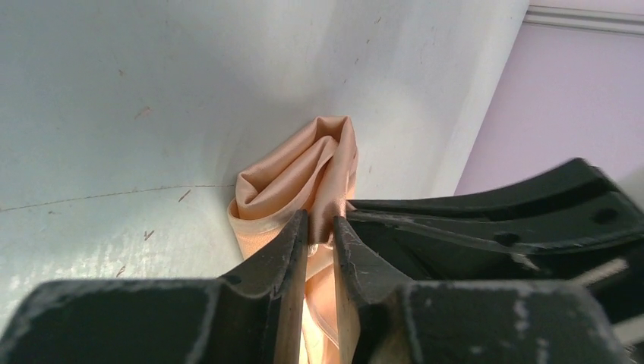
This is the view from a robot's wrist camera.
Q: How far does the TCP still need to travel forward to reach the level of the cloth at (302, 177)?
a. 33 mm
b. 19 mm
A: b.
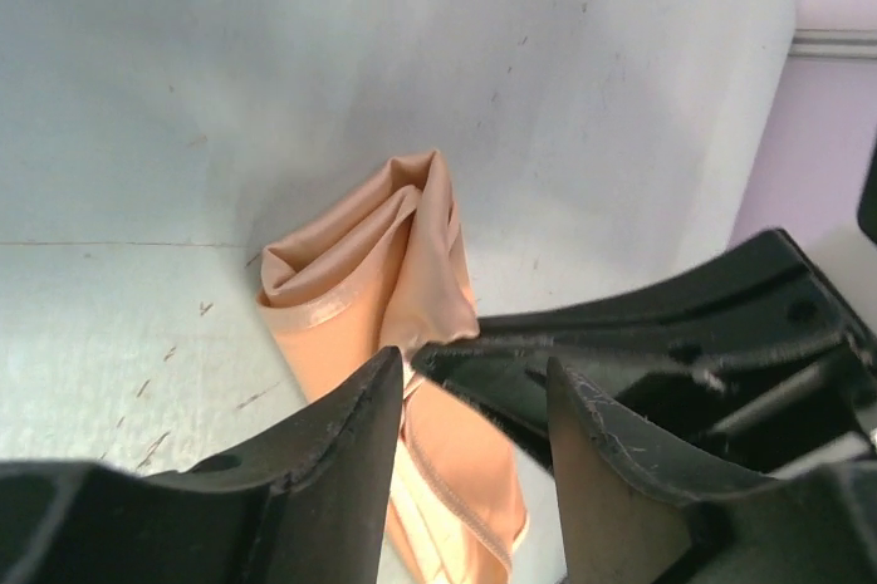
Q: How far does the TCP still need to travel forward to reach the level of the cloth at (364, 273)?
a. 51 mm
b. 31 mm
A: b.
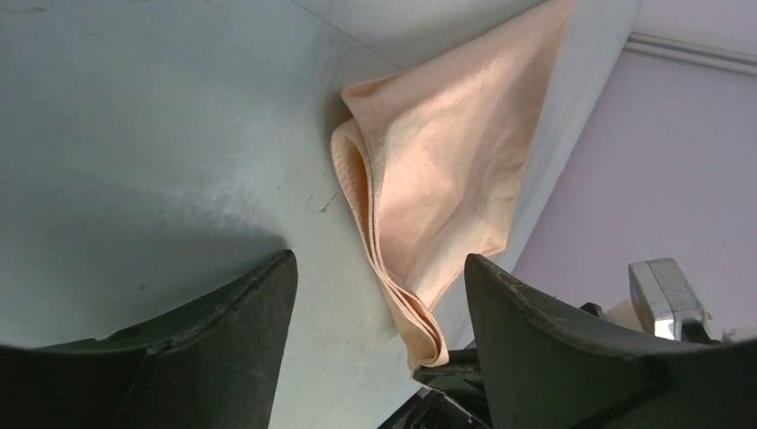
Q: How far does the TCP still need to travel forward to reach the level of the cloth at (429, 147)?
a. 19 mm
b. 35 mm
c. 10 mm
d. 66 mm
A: d.
